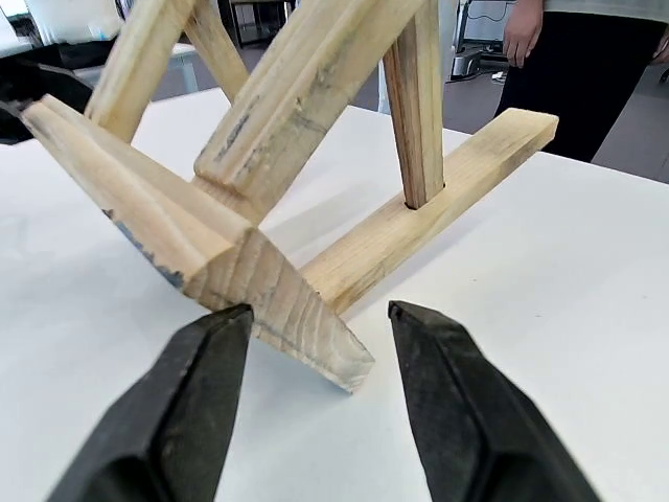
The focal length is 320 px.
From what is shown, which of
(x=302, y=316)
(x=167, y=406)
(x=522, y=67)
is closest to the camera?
(x=167, y=406)

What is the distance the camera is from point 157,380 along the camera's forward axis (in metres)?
0.06

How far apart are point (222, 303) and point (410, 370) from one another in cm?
5.5

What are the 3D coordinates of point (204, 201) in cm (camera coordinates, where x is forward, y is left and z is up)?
(9.6, 3.8, 2.3)

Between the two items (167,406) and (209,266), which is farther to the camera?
(209,266)

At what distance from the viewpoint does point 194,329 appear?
2.96 inches

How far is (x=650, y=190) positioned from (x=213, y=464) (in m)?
0.45

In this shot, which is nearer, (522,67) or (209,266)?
(209,266)

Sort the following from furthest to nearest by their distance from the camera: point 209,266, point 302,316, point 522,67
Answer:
point 522,67 → point 302,316 → point 209,266

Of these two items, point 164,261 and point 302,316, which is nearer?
point 164,261

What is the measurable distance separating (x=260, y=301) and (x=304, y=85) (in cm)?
7.0

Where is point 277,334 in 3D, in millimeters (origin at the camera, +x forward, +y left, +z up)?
(111, 18, -20)

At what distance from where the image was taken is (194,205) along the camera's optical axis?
9.4 centimetres

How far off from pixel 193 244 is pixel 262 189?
0.129ft

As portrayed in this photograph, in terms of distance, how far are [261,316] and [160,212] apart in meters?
0.04

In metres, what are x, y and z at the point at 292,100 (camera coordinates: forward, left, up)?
(0.102, 0.012, 0.056)

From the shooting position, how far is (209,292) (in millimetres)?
84

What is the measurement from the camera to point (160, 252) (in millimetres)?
84

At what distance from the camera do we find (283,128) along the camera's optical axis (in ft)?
0.34

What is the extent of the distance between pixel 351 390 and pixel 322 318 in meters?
0.07

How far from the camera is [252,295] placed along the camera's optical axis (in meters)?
0.10

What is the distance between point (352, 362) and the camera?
0.16 metres

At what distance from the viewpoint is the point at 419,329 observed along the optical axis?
80 mm
